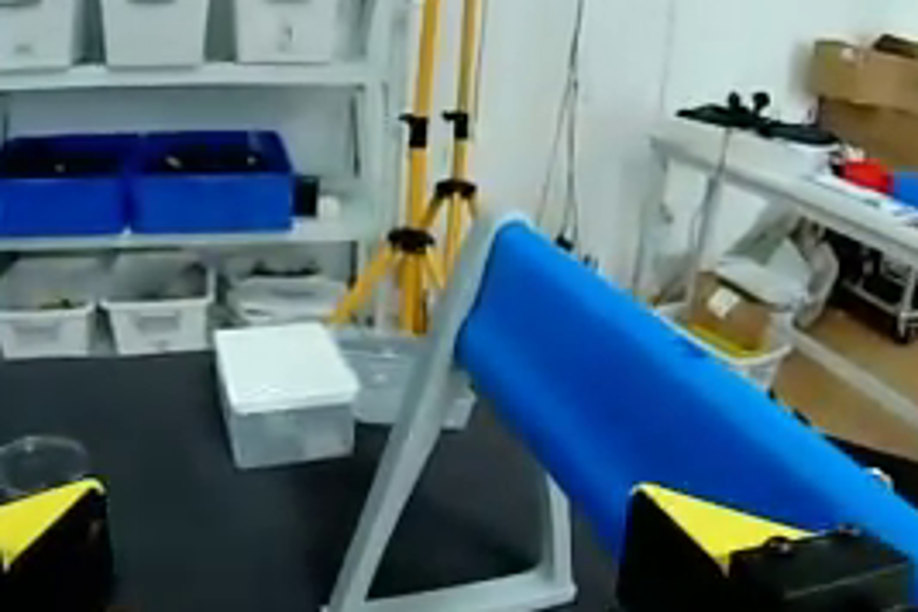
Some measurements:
How far should the jaws open to grab the white box at (283, 383)? A rough figure will do.
A grasp on the white box at (283, 383) requires a jaw opening of about 0.11m.
Camera-to-white box at (283, 383) range? A rough figure will do.
From the viewpoint of this photo, the white box at (283, 383) is 0.57m away.
